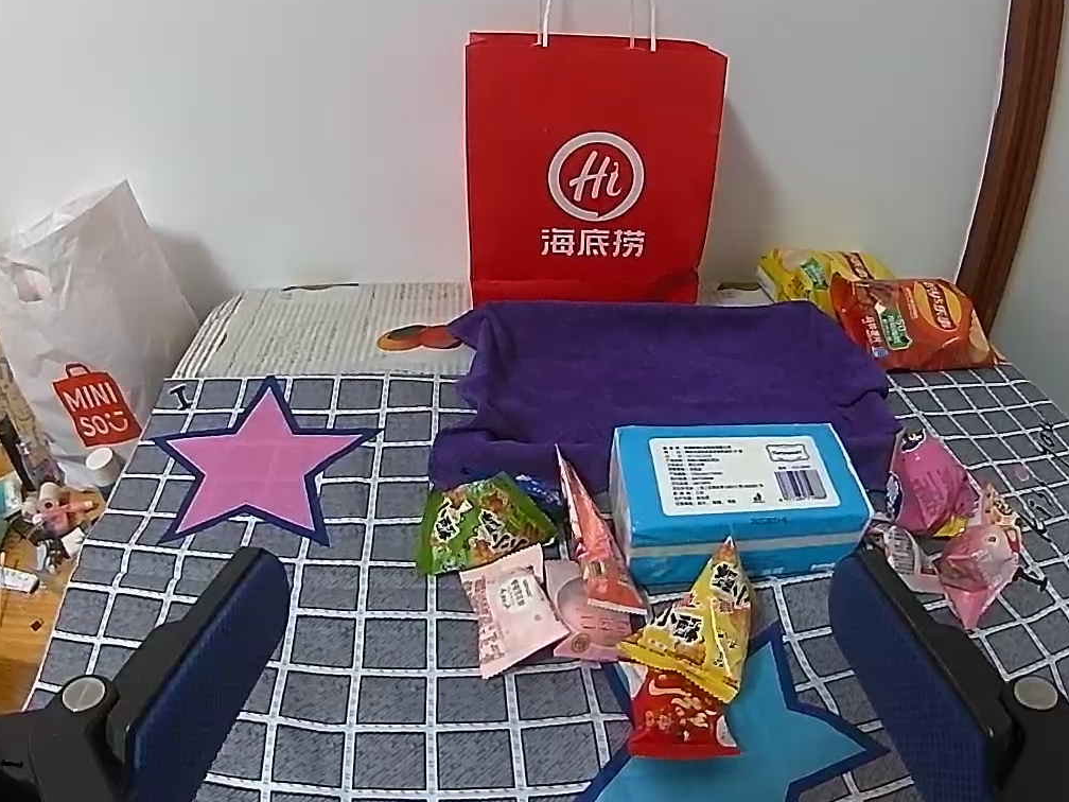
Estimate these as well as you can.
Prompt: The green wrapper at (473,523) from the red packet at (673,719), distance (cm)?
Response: Roughly 16.5 centimetres.

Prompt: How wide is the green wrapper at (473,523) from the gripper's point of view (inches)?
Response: Something like 2.0 inches.

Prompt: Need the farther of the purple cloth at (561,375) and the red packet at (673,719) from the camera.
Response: Looks like the purple cloth.

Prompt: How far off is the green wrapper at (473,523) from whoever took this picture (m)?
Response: The depth is 0.379 metres.

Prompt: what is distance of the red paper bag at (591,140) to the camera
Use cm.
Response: Roughly 53.3 centimetres from the viewpoint.

